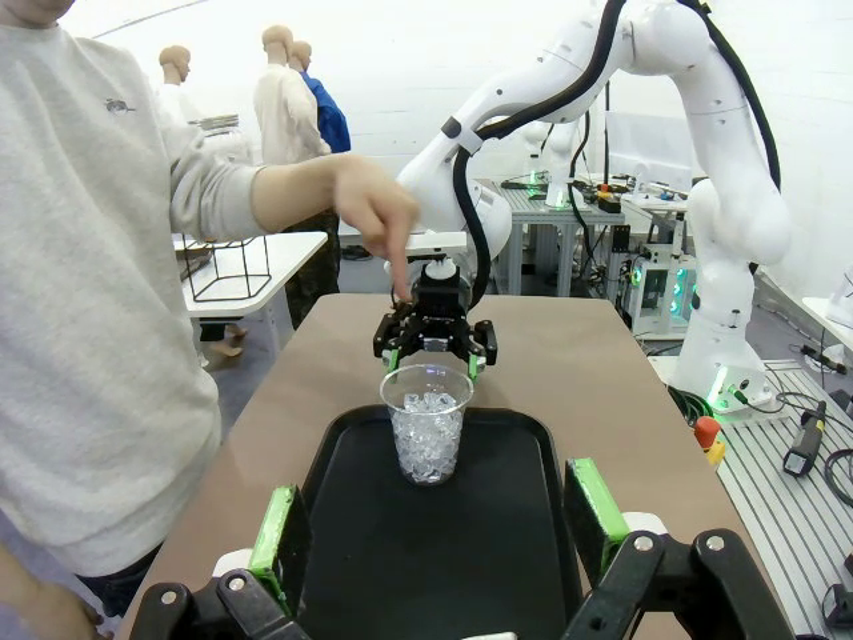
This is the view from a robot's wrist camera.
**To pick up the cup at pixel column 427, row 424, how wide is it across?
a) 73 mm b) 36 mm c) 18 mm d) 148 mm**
a) 73 mm

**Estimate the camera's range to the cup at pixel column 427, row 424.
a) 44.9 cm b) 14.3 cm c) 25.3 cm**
a) 44.9 cm

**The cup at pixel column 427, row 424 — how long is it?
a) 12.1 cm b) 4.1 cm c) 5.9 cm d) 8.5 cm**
a) 12.1 cm

